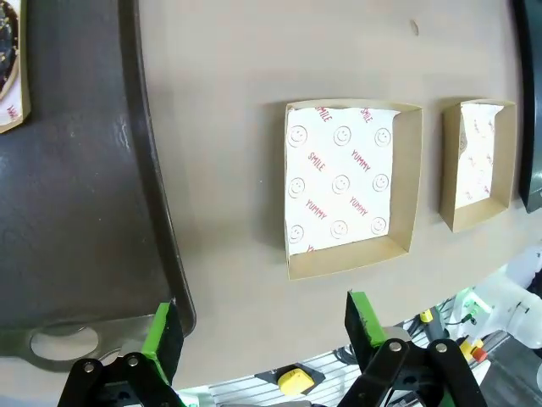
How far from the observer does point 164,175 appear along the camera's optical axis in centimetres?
22.8

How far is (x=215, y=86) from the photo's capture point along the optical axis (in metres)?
0.218

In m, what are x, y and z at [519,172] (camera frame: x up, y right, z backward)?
(0.054, 0.387, -0.362)

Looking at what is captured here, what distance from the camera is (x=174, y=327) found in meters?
0.120

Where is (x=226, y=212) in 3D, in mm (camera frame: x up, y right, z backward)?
(-4, -36, -251)

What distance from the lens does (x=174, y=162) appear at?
227 mm

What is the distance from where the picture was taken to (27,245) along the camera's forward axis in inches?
8.03

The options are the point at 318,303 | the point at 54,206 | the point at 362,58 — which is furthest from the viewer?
the point at 318,303

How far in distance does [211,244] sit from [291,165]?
9.5 cm

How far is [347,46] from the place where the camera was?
0.236m

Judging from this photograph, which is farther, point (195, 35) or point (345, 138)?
point (345, 138)

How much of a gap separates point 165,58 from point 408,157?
0.229 m

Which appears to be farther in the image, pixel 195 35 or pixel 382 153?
pixel 382 153

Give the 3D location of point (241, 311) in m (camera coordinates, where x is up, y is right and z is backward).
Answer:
(-0.101, -0.028, -0.286)

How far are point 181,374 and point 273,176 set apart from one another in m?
0.233

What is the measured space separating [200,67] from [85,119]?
0.312ft

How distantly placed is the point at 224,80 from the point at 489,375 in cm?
459.2

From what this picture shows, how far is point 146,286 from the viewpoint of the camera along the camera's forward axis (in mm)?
247

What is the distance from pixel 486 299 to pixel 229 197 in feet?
2.293

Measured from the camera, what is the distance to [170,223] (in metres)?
0.211

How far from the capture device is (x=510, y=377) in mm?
2641

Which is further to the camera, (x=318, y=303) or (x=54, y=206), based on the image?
(x=318, y=303)

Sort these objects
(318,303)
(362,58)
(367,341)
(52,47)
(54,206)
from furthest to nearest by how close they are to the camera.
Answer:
1. (318,303)
2. (362,58)
3. (54,206)
4. (52,47)
5. (367,341)
